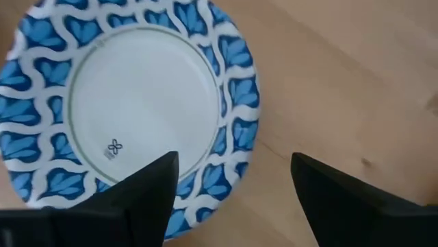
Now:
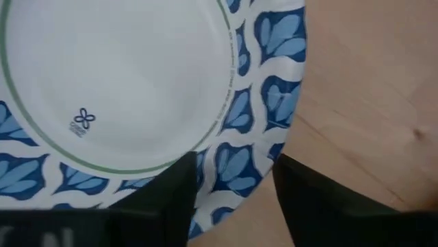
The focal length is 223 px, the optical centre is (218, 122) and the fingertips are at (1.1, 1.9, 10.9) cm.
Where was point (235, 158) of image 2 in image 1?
[213, 173]
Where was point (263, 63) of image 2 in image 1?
[233, 109]
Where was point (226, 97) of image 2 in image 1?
[214, 132]
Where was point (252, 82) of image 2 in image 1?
[227, 122]
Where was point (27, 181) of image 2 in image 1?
[74, 188]
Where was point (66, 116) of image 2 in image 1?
[103, 145]
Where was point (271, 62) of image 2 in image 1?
[236, 108]
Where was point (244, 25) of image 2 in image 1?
[223, 84]
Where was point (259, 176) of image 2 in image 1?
[229, 185]
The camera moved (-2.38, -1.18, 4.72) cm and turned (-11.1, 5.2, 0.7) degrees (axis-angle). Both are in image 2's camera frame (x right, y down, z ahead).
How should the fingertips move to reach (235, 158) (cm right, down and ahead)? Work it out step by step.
Same point in image 1: (213, 173)
Lens distortion: small
Without the rotation = (213, 173) rotated by (11.1, -5.2, -0.7) degrees = (193, 129)
Parallax in x = 193 - 235 = -42 px
Pixels from centre = 193 - 218 = -25 px
Depth = (focal length × move right - pixels from centre × move ahead) / parallax = (223 × (-2.38) - (-25) × 4.72) / (-42) = (-530.74 - (-118)) / (-42) = -412.74 / (-42) = 9.8 cm
Right of the camera = (x - centre x) × depth / focal length = (235 - 218) × 9.8 / 223 = 0.7 cm
Down from the camera = (y - centre y) × depth / focal length = (158 - 122) × 9.8 / 223 = 1.6 cm
From the fingertips = (right, down, depth) - fingertips = (0.7, 1.6, 9.8) - (1.1, 1.9, 10.9) = (-0.4, -0.3, -1.1) cm
If I closed now, would that point be between the fingertips? yes
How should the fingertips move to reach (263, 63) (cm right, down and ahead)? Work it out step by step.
Same point in image 1: (233, 109)
Lens distortion: small
Without the rotation = (233, 109) rotated by (11.1, -5.2, -0.7) degrees = (212, 65)
Parallax in x = 212 - 263 = -51 px
Pixels from centre = 212 - 218 = -6 px
Depth = (focal length × move right - pixels from centre × move ahead) / parallax = (223 × (-2.38) - (-6) × 4.72) / (-51) = (-530.74 - (-28.32)) / (-51) = -502.42 / (-51) = 9.9 cm
Right of the camera = (x - centre x) × depth / focal length = (263 - 218) × 9.9 / 223 = 2.0 cm
Down from the camera = (y - centre y) × depth / focal length = (63 - 122) × 9.9 / 223 = -2.6 cm
From the fingertips = (right, down, depth) - fingertips = (2.0, -2.6, 9.9) - (1.1, 1.9, 10.9) = (0.9, -4.5, -1.0) cm
If I closed now, would that point be between the fingertips? no
